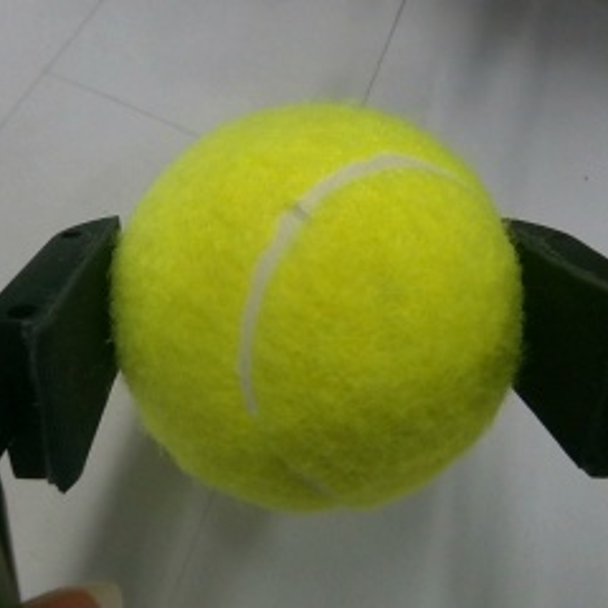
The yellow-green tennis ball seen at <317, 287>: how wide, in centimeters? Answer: About 6.7 cm across.
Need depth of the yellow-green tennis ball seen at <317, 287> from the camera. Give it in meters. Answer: That's 0.076 m.
